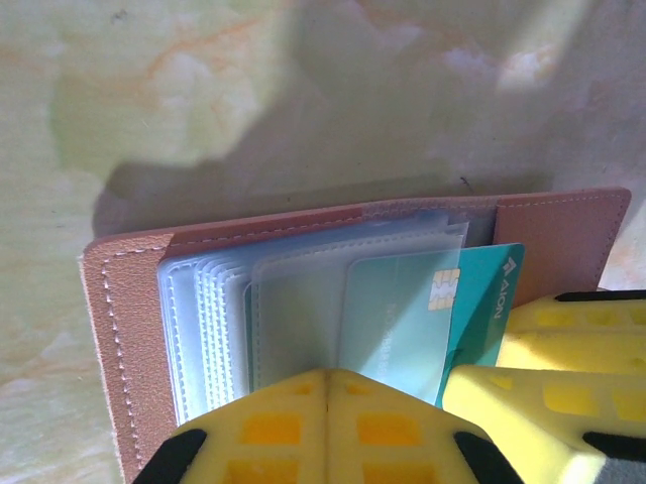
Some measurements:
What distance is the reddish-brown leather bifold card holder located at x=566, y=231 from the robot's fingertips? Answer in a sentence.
The reddish-brown leather bifold card holder located at x=566, y=231 lies roughly 8.7 cm from the fingertips.

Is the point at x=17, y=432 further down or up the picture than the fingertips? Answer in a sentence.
The point at x=17, y=432 is further down in the picture.

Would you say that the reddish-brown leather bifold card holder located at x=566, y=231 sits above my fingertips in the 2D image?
Yes.

